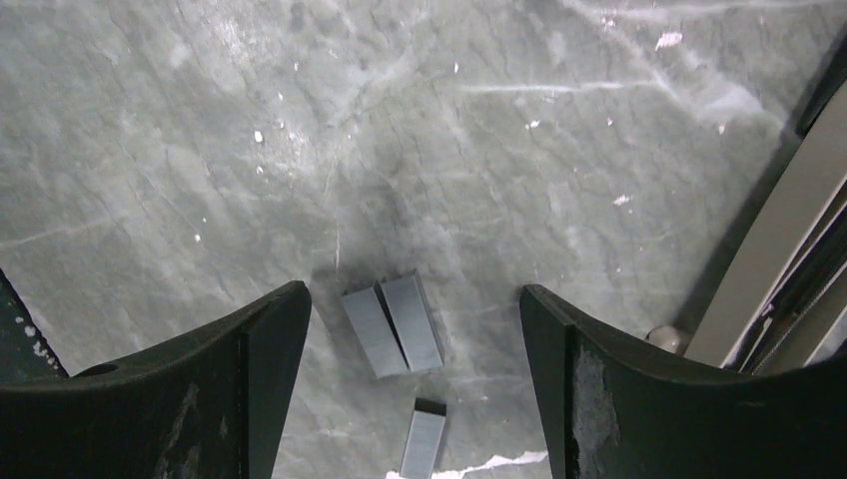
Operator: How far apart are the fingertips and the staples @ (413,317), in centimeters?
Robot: 0.9 centimeters in a straight line.
